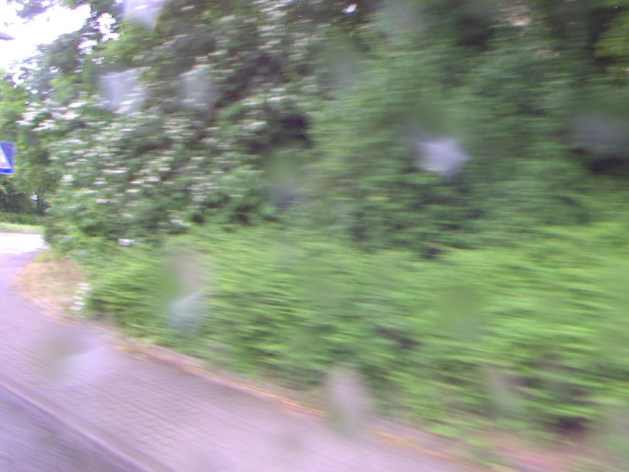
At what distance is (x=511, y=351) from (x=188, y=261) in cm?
448

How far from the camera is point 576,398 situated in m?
4.74

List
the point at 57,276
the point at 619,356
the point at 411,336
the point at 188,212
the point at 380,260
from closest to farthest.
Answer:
the point at 619,356, the point at 411,336, the point at 380,260, the point at 188,212, the point at 57,276

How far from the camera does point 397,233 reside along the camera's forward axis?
6.14m

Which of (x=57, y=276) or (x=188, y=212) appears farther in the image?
(x=57, y=276)

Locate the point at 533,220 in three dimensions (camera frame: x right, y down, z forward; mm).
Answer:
(1985, -139, 5577)

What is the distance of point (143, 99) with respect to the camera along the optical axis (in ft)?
29.9

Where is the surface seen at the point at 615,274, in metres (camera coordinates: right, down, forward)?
(2.19, 0.26, 4.37)

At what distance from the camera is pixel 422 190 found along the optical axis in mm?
6218

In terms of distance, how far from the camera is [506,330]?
4538mm

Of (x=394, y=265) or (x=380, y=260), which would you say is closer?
(x=394, y=265)

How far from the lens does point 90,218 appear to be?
36.6ft

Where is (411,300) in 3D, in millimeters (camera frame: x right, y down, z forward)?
(789, 500, 5045)

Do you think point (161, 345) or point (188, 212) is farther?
point (188, 212)

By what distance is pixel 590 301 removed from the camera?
4509 millimetres

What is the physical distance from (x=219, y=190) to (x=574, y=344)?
555 cm

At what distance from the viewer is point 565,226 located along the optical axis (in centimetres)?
550

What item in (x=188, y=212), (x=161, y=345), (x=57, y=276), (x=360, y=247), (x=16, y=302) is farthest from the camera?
(x=57, y=276)

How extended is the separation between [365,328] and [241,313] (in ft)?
5.67

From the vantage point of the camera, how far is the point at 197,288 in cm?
723

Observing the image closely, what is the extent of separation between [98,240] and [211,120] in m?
3.83

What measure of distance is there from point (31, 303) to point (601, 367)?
9.94m

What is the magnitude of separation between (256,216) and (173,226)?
4.74 ft
